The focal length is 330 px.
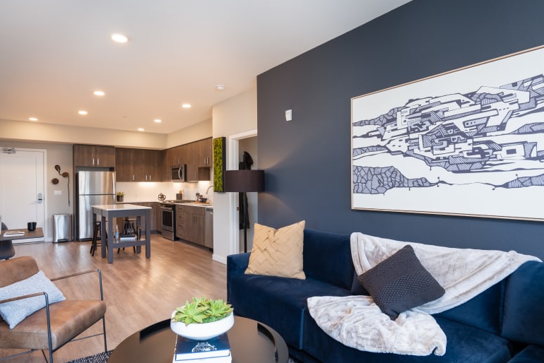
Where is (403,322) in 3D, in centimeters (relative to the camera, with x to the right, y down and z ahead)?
(73, 79, 191)

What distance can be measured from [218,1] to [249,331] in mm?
2381

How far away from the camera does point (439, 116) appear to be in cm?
254

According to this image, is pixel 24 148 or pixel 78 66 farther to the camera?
pixel 24 148

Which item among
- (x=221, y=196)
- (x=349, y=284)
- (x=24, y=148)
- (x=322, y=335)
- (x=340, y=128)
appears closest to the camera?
(x=322, y=335)

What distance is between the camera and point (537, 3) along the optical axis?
2117 millimetres

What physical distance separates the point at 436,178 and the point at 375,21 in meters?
1.46

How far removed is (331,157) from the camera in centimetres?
338

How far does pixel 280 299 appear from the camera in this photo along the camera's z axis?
2.43 m

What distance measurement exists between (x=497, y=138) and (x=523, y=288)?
3.07ft

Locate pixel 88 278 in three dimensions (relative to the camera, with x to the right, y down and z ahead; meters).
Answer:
(-2.47, 1.31, 4.30)

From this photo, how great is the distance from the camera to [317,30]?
3.15 meters

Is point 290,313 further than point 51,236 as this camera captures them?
No

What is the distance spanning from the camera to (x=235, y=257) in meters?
3.11

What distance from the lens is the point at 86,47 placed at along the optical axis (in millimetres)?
3292

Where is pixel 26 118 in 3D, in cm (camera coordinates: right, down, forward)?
(-494, -125, 640)

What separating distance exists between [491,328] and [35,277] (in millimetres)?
2930

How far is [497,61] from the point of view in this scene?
7.43 ft

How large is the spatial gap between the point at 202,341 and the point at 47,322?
1.01 meters

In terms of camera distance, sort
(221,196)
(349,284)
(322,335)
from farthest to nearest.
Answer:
1. (221,196)
2. (349,284)
3. (322,335)

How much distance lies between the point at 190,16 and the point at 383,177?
212cm

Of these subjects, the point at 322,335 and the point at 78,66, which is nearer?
the point at 322,335

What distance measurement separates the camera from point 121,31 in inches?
117
